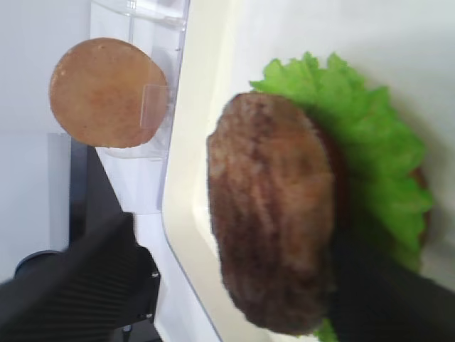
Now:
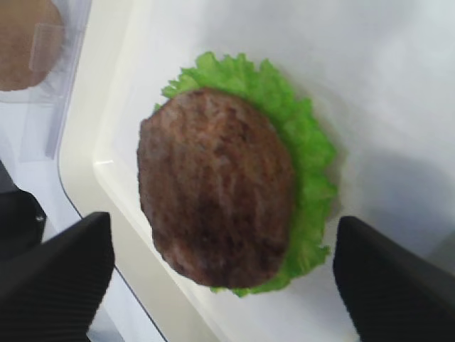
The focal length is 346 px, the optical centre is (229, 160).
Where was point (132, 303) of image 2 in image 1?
out of view
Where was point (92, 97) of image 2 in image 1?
[186, 143]
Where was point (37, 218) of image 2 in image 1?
[153, 274]
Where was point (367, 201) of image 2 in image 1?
out of view
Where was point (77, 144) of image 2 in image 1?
[175, 191]
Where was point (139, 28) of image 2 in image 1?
[223, 70]
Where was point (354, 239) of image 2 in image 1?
on the gripper
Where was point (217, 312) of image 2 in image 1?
out of view
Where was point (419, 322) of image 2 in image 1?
on the gripper
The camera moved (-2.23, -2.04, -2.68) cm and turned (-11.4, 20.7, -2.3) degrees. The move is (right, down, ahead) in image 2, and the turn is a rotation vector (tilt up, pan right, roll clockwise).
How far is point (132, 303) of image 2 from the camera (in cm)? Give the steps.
Match in image 1: out of view, so can't triangulate
Depth ≈ 28.5 cm
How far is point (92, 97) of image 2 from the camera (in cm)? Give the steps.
Match in image 1: (186, 143)
Lens distortion: small
With the camera's turn undone = (186, 143) rotated by (11.4, -20.7, 2.3) degrees = (45, 60)
Shift in x = 45 − 92 = -47 px
Pixels from centre = 45 − 229 = -184 px
Depth = (focal length × move right − pixels from centre × move ahead) ÷ shift = (346 × (-2.23) − (-184) × (-2.68)) ÷ (-47) = (-771.58 − 493.12) ÷ (-47) = -1264.7 ÷ (-47) = 26.9 cm
